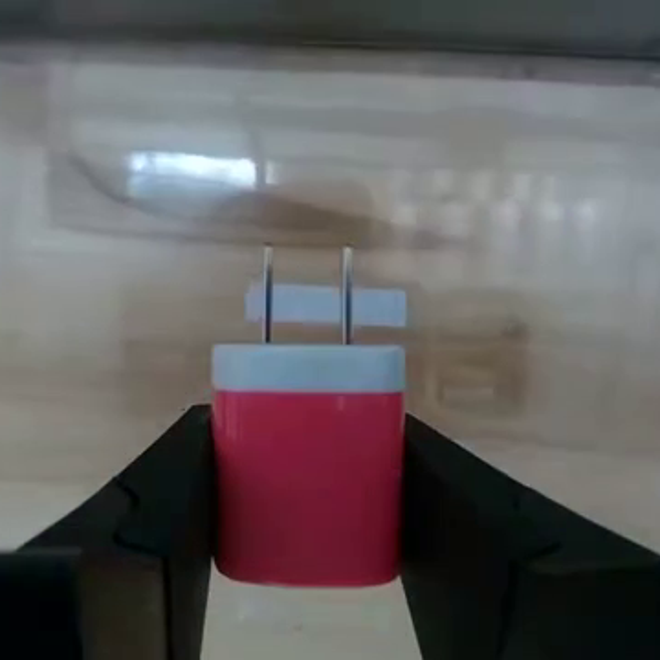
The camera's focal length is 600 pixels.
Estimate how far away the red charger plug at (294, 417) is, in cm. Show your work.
Actual span ≈ 2.8 cm
Edges: (213, 417), (402, 417)
Apparent span = 402 − 213 = 189 px
Depth = focal length × actual span / apparent span = 600 × 2.8 / 189 = 8.9 cm
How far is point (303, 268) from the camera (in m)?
0.15
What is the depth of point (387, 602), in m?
0.16
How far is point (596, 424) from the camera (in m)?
0.15
